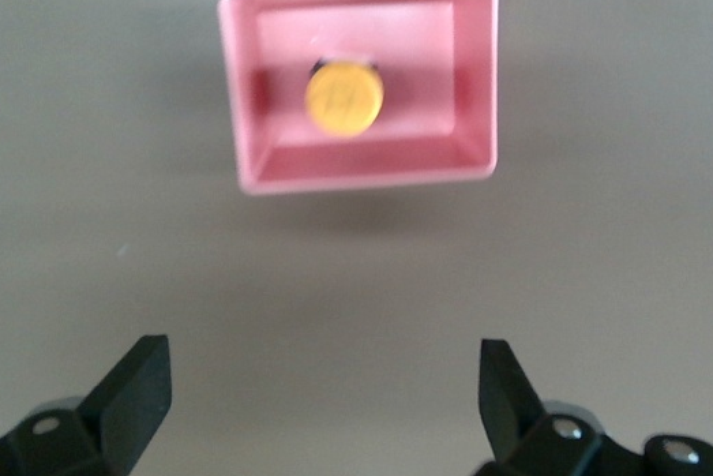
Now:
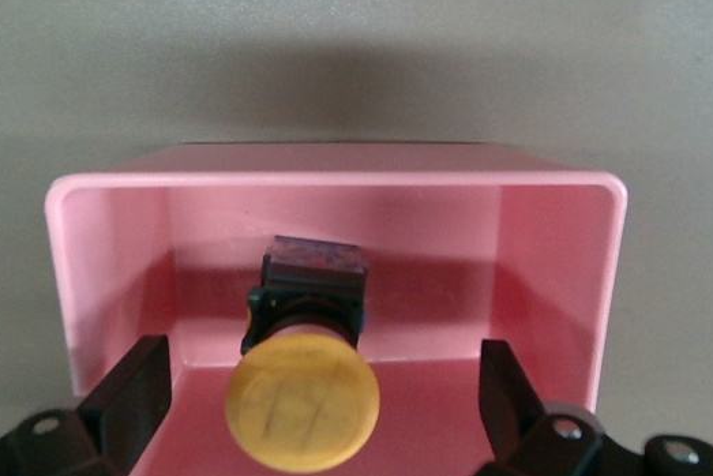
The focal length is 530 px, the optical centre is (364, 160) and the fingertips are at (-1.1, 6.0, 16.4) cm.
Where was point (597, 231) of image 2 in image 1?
[487, 14]
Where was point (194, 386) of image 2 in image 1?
[281, 151]
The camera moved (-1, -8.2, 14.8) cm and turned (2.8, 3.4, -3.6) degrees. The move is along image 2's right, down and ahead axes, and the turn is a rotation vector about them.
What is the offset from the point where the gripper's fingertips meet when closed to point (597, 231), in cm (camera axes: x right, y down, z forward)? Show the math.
In image 1: (487, 14)
Lens distortion: small
Without the rotation = (487, 14) rotated by (-2.8, -3.4, 3.6) degrees = (461, 50)
Shift in y = 50 − 231 = -181 px
Pixels from centre = 50 − 160 = -110 px
Depth = (focal length × move down − pixels from centre × move ahead) / shift = (530 × (-8.2) − (-110) × 14.8) / (-181) = (-4346 − (-1628)) / (-181) = -2718 / (-181) = 15.0 cm
Right of the camera = (x − centre x) × depth / focal length = (597 − 364) × 15.0 / 530 = 6.6 cm
Down from the camera = (y − centre y) × depth / focal length = (231 − 160) × 15.0 / 530 = 2.0 cm
From the fingertips = (right, down, depth) − fingertips = (6.6, 2.0, 15.0) − (-1.1, 6.0, 16.4) = (7.7, -4.0, -1.4) cm
Is that point where the fingertips would close? no
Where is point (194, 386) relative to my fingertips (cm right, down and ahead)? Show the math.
In image 1: (281, 151)
Lens distortion: small
Without the rotation = (281, 151) rotated by (-2.8, -3.4, 3.6) degrees = (248, 171)
Shift in y = 171 − 386 = -215 px
Pixels from centre = 171 − 160 = 11 px
Depth = (focal length × move down − pixels from centre × move ahead) / shift = (530 × (-8.2) − 11 × 14.8) / (-215) = (-4346 − 162.8) / (-215) = -4508.8 / (-215) = 21.0 cm
Right of the camera ≈ -6.8 cm
Down from the camera ≈ 9.1 cm
From the fingertips = (right, down, depth) − fingertips = (-6.8, 9.1, 21.0) − (-1.1, 6.0, 16.4) = (-5.7, 3.1, 4.6) cm
Is that point where the fingertips would close? no
